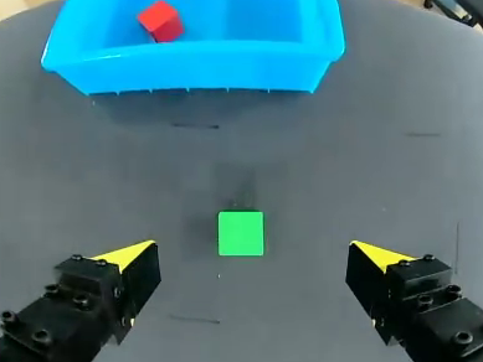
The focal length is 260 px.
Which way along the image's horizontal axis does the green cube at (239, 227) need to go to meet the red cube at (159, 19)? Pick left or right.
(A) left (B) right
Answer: (A)
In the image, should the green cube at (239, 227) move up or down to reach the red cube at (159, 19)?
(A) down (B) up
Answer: (B)
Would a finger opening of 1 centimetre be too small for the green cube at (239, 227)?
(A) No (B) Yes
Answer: (B)
